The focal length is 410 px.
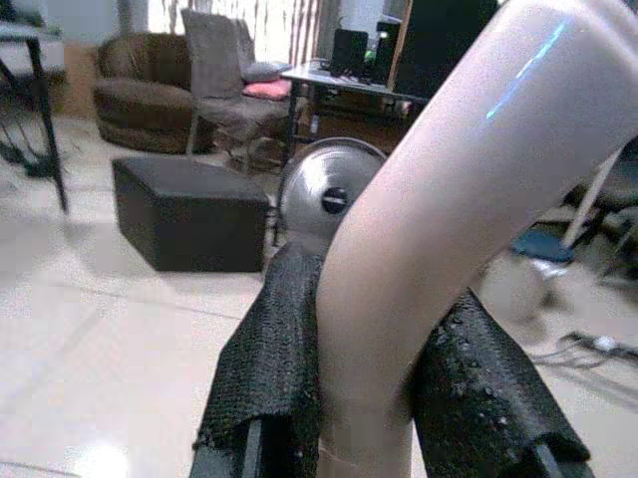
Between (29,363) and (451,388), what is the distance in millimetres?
1097

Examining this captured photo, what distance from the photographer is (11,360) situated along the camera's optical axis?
892 millimetres

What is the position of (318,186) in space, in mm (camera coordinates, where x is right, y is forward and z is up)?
(-2, 1240, 150)

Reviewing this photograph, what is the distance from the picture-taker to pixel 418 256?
60 millimetres

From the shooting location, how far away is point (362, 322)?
64 millimetres

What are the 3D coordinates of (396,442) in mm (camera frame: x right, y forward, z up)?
(15, 77, -40)

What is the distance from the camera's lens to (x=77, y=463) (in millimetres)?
740

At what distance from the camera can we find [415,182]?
6.0cm

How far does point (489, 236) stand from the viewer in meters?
0.060

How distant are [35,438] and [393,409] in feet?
3.135

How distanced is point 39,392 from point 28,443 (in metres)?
0.110

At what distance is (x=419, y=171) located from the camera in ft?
0.198

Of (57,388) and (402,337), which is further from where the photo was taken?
(57,388)

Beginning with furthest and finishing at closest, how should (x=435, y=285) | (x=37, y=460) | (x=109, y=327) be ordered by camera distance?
(x=109, y=327)
(x=37, y=460)
(x=435, y=285)

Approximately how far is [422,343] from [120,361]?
1.021 m

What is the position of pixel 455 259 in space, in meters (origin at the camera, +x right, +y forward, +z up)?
(0.020, 0.060, -0.004)

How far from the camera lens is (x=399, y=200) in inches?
2.40

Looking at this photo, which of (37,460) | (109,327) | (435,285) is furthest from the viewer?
(109,327)

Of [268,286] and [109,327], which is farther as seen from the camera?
[109,327]

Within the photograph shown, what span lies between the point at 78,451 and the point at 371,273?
926 mm

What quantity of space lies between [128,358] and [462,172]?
3.410 feet

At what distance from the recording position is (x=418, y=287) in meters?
0.061
